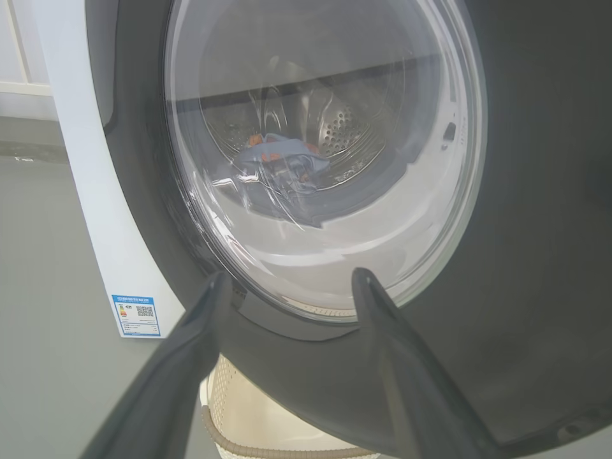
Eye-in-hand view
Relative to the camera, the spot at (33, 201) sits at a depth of 88.8 cm.
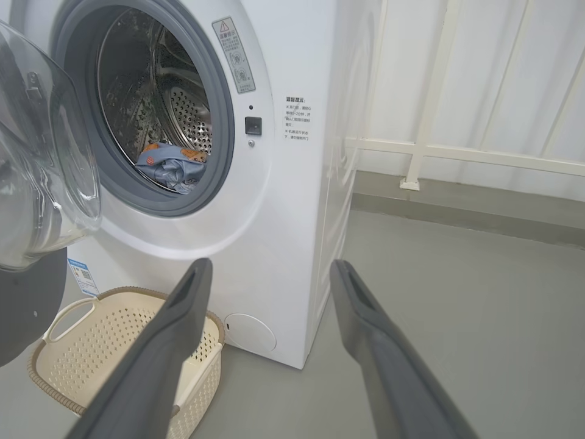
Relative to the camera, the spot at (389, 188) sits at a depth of 130.3 cm.
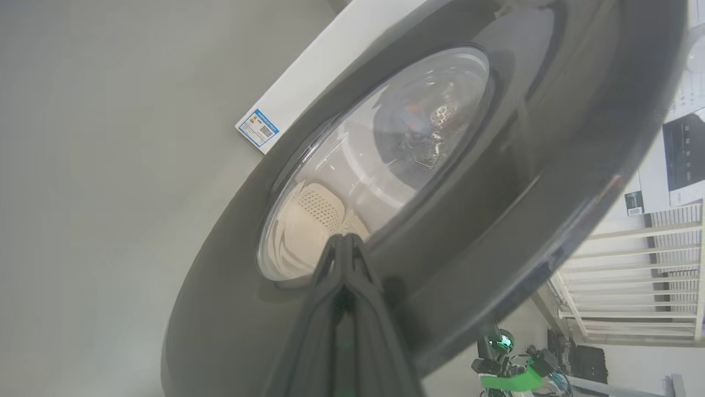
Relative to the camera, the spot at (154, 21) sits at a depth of 62.7 cm.
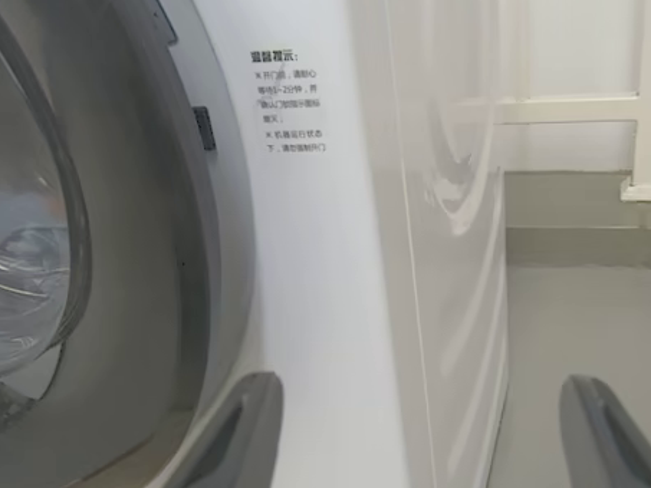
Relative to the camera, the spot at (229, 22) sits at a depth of 33.9 cm.
